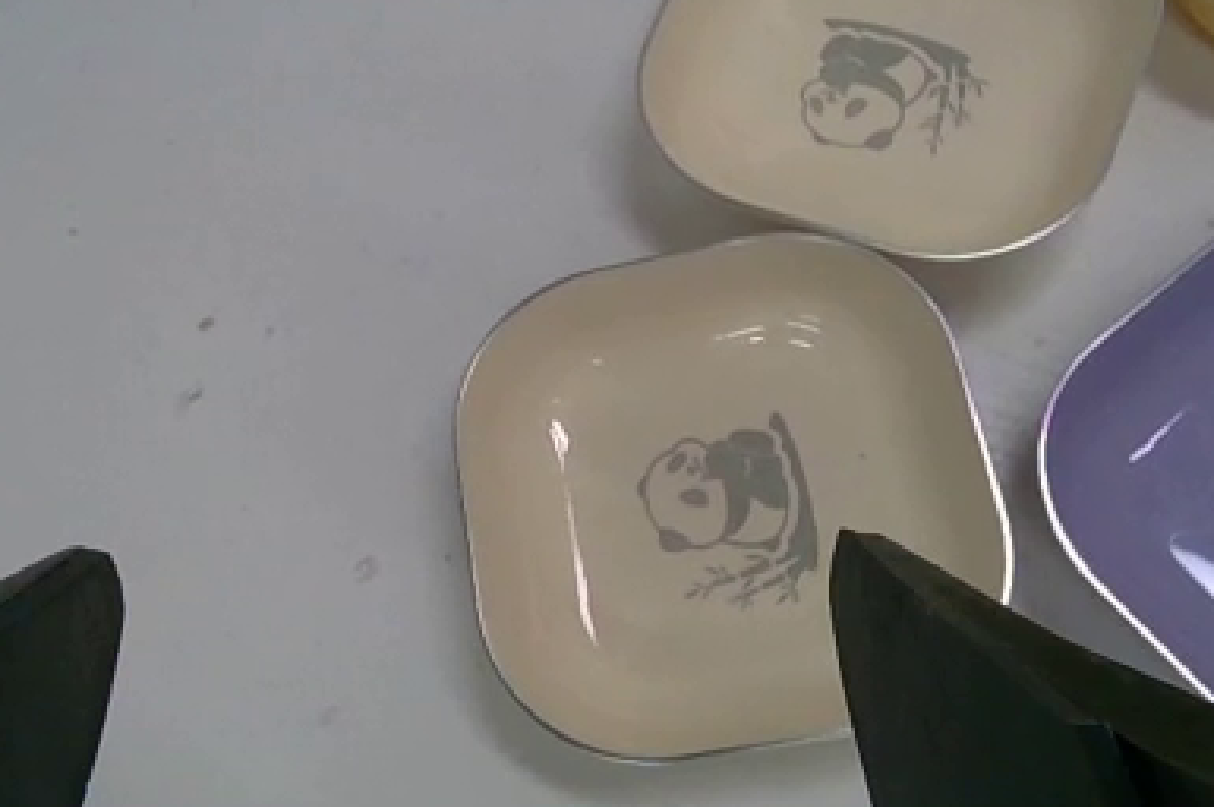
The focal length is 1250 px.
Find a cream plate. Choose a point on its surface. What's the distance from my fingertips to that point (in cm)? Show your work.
Where the fingertips would meet: at (473, 570), depth ≈ 14.9 cm
Cream plate: at (676, 423), depth ≈ 38.4 cm
Forward = object depth − fingertip depth = 38.4 − 14.9 = 23.5 cm
Right of the fingertips ≈ 5.4 cm
Down from the fingertips ≈ -1.5 cm
Distance = √(forward² + right² + down²) = √(23.5² + 5.4² + (-1.5)²) = 24.2 cm
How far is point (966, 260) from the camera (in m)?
0.384
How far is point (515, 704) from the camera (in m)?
0.365
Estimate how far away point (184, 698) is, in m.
0.386
